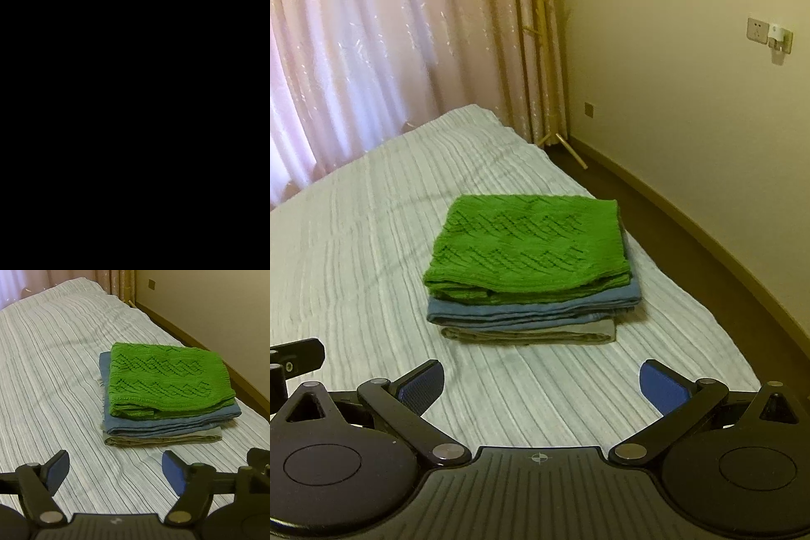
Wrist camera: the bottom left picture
Operator: what depth is the folded blue-grey cloth garment near [166, 424] at
Give it in metres. Digits only.
Robot: 0.451
Operator: How far away from the viewer does the cream wall near [237, 287] sit (metres)? Digits only.
Robot: 1.085
Operator: Out of the bed near [3, 378] and the point at [204, 362], which is closer in?
Robot: point at [204, 362]
Operator: Depth reading at the point at [47, 279] (metres)? Digits only.
Robot: 1.304
Operator: What's the distance to the point at [30, 454] from the camera position (metres)? Digits only.
Robot: 0.477
Operator: dist the bed near [3, 378] to the cream wall near [237, 287] (metres)? Digits only.
Robot: 1.298
Operator: What's the extra depth of the point at [118, 453] beyond the point at [16, 504] (metres)? Digits only.
Robot: 0.109
